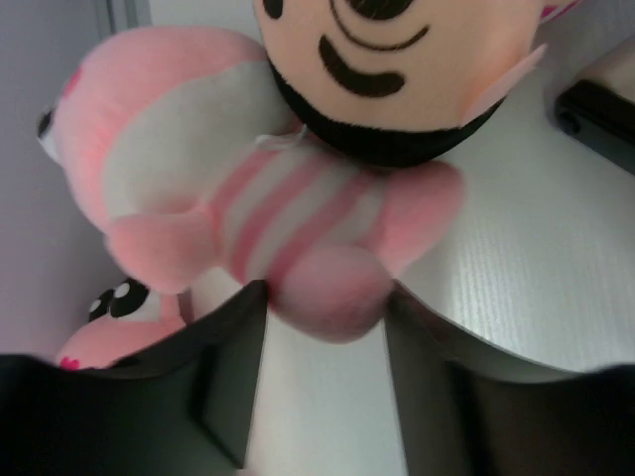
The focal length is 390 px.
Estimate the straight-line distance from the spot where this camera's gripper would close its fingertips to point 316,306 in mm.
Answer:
13

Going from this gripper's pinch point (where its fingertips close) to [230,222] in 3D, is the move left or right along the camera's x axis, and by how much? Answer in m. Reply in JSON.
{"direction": "left", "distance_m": 0.039}

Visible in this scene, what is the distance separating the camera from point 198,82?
14.4 cm

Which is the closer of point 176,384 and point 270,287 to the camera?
point 176,384

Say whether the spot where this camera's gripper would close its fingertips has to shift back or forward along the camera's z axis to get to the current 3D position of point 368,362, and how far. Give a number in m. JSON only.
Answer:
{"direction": "forward", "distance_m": 0.063}

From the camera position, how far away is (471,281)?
0.20 metres

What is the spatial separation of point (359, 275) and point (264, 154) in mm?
67

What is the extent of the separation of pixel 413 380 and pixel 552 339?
0.13 metres

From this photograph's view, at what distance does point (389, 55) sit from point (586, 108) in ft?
0.35

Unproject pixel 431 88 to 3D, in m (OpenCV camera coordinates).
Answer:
(0.033, -0.046, 0.119)

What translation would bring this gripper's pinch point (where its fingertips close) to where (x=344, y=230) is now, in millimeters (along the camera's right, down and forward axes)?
(8, -22, 4)

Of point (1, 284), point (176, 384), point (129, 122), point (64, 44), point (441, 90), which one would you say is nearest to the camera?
point (176, 384)

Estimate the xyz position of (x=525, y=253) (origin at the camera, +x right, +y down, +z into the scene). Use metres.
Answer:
(0.100, 0.007, 0.189)

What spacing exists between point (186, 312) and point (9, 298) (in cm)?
9.2

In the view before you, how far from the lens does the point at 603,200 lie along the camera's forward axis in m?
0.18

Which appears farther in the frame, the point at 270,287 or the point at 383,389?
the point at 383,389

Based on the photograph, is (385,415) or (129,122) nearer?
(129,122)

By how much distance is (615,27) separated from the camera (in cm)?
17.5

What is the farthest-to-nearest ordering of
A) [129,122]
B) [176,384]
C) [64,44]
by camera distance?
1. [64,44]
2. [129,122]
3. [176,384]

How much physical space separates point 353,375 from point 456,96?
155 millimetres

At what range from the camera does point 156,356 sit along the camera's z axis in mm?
75

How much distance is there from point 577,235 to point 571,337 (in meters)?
0.05

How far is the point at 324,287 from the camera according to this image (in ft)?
0.45

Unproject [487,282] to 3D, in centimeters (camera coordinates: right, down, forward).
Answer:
(8.3, 2.2, 19.5)

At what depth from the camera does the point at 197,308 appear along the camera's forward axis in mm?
237

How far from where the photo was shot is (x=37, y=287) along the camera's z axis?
0.22m

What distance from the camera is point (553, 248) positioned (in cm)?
18.6
